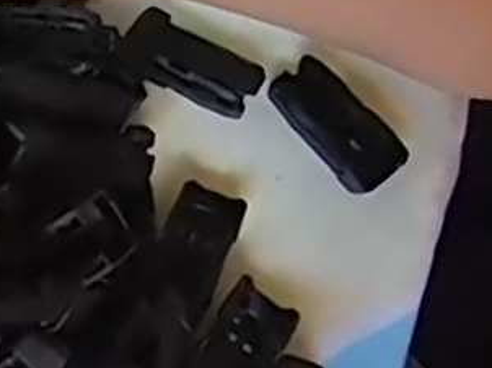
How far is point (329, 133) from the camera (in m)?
0.319
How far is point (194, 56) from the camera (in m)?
0.321
